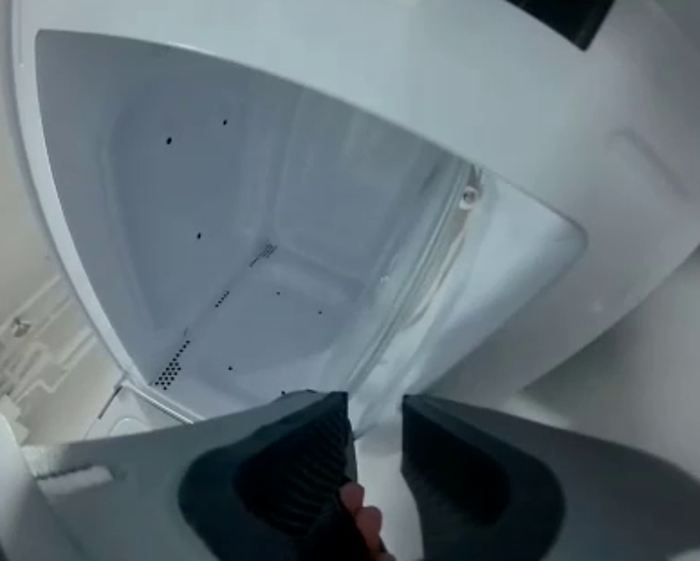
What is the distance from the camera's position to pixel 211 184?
0.231 metres

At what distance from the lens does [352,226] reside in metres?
0.362

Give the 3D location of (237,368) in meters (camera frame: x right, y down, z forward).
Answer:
(-0.121, 0.095, 0.279)

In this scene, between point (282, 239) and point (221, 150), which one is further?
point (282, 239)

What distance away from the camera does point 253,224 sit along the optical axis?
34.3cm

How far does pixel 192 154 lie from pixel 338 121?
0.516 feet

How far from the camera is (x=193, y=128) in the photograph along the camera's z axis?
0.174 meters

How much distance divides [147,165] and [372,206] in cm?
24.7

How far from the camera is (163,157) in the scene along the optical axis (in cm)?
16.0

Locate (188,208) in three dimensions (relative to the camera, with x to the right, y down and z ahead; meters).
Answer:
(-0.140, -0.060, 0.213)

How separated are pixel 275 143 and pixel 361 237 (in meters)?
0.164

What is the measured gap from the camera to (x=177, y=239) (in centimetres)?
21.4

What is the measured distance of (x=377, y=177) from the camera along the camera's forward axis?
30.6 centimetres

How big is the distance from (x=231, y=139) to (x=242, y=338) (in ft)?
0.691

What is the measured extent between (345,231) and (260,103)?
192mm

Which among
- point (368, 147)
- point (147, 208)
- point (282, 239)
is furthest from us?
point (282, 239)

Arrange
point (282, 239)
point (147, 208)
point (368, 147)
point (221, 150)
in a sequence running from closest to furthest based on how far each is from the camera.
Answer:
1. point (147, 208)
2. point (221, 150)
3. point (368, 147)
4. point (282, 239)

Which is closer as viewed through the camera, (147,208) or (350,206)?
(147,208)

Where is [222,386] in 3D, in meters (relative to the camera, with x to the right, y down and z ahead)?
(-0.130, 0.108, 0.258)

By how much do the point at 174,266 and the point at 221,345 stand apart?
106 mm

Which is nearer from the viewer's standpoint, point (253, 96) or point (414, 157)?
point (253, 96)

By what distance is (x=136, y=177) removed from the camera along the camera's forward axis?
14.4 cm

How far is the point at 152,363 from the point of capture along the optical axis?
0.223 m
